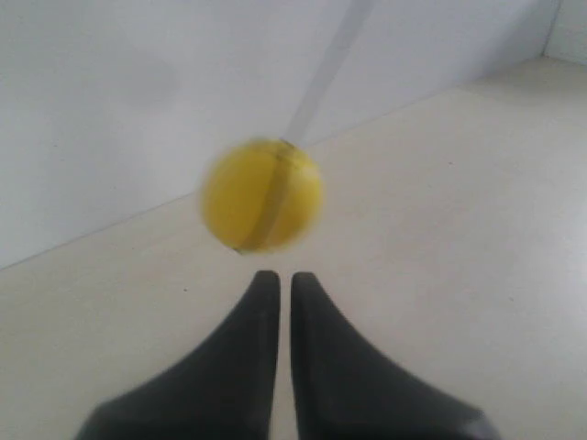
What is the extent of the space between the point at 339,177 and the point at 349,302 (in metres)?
0.23

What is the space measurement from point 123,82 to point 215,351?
15.35 inches

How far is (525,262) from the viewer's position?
1.575ft

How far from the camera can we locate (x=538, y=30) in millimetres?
1018

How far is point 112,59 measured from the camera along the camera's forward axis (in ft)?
1.30

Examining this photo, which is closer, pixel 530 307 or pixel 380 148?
pixel 530 307

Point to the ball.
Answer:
[261,195]

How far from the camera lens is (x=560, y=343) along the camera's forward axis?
0.39 metres

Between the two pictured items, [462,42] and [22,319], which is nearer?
[22,319]

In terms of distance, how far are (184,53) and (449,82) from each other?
0.59m

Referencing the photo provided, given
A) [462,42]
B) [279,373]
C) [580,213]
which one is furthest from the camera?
[462,42]

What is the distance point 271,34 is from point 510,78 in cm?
66.3

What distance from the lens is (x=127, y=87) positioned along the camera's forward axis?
1.378 ft

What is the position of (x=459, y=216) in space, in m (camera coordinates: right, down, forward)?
(0.202, 0.021, 0.545)

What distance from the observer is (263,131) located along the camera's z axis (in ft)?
1.91

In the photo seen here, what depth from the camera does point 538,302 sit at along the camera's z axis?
0.43 m

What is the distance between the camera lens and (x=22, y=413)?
0.32 m

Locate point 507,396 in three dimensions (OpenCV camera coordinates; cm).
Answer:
(16.6, 15.1, 35.0)
